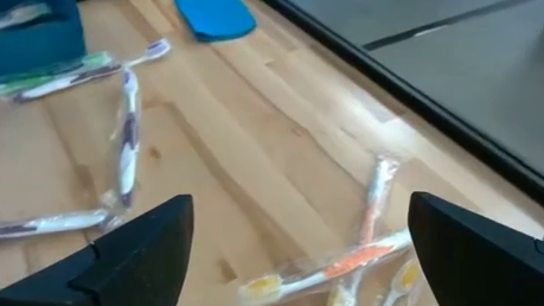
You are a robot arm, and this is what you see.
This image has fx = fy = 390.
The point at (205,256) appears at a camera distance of 0.302 meters.
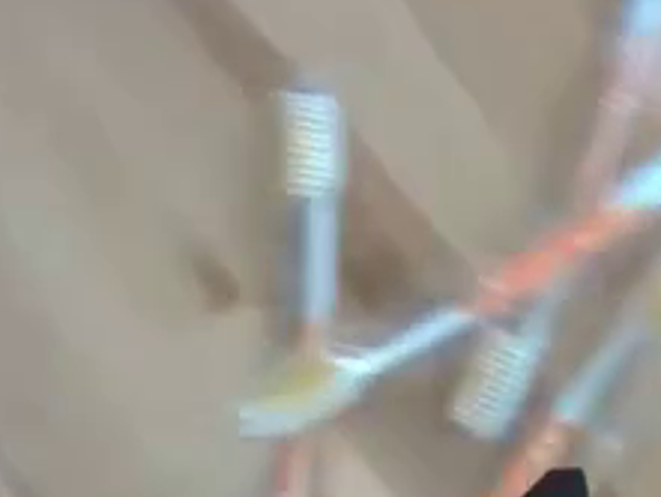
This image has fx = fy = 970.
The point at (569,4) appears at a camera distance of 0.292 meters.
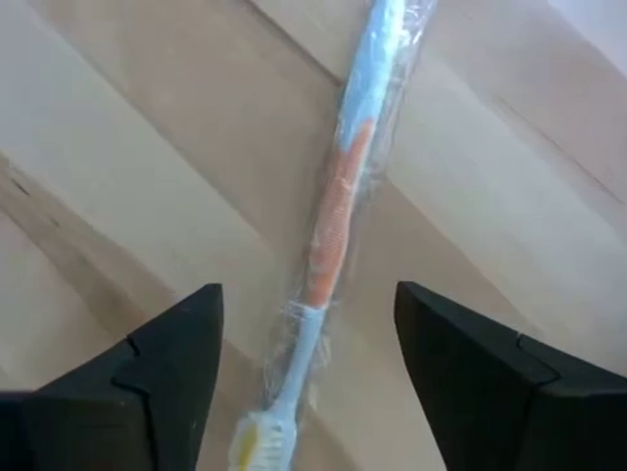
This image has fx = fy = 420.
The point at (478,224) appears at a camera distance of 0.148 meters.
